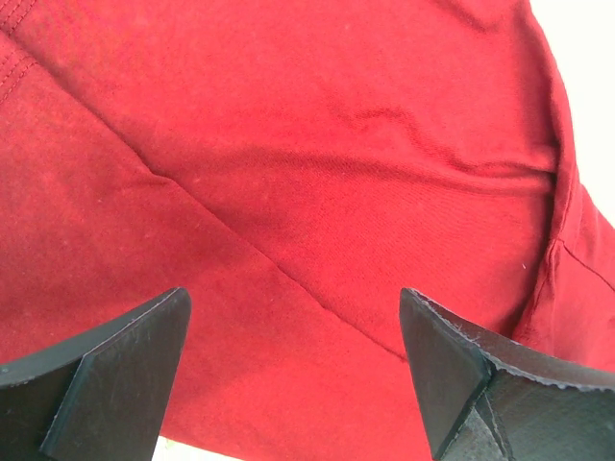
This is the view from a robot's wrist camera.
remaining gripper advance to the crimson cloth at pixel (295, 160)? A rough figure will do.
~10 centimetres.

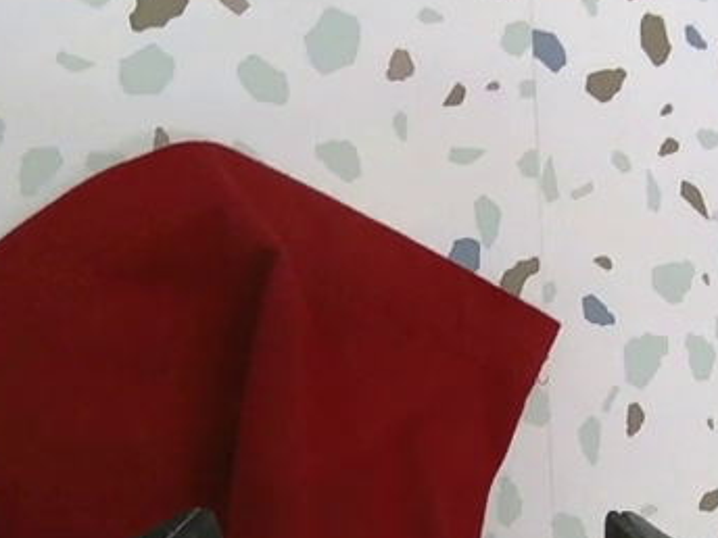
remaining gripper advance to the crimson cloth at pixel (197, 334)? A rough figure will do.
~8 centimetres.

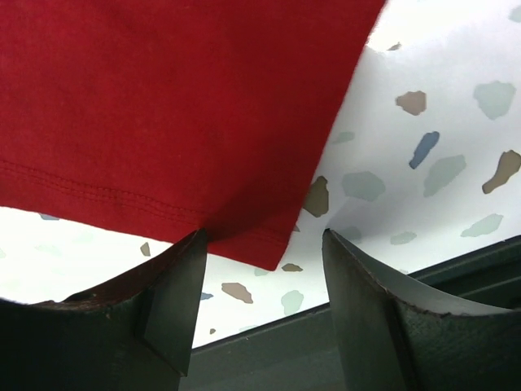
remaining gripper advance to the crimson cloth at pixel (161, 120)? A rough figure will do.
~2 centimetres.

